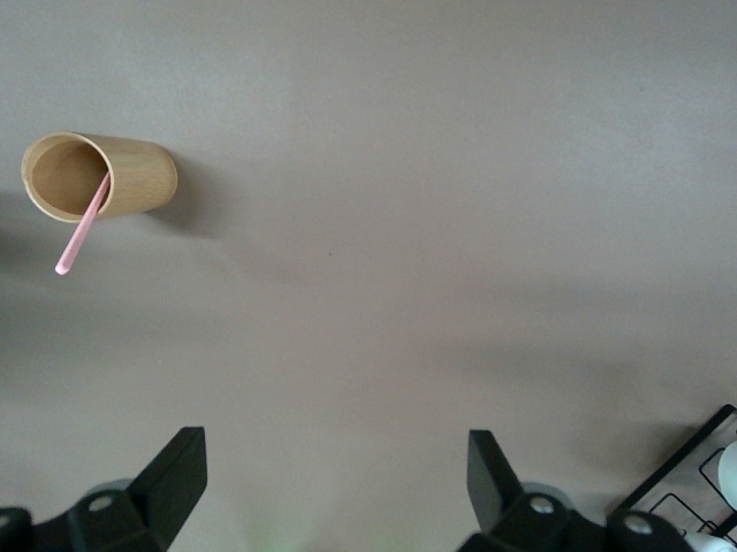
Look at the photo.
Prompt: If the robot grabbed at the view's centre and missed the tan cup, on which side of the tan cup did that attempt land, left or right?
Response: Right

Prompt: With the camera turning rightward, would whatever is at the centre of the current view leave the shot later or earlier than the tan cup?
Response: Later

